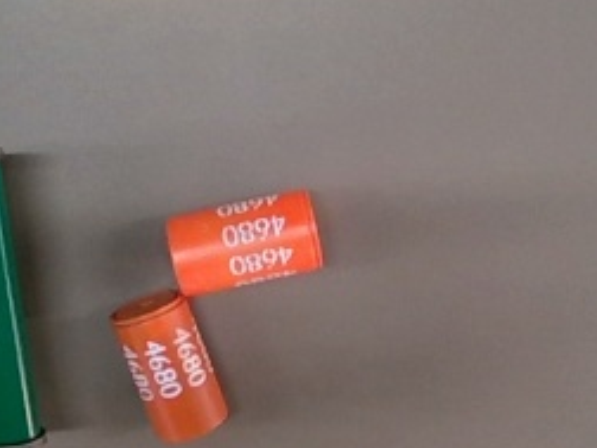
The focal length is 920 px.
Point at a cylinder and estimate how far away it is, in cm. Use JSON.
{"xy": [169, 359], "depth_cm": 51.4}
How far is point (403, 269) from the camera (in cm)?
54.7
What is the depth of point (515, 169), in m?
0.532
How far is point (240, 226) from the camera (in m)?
0.500
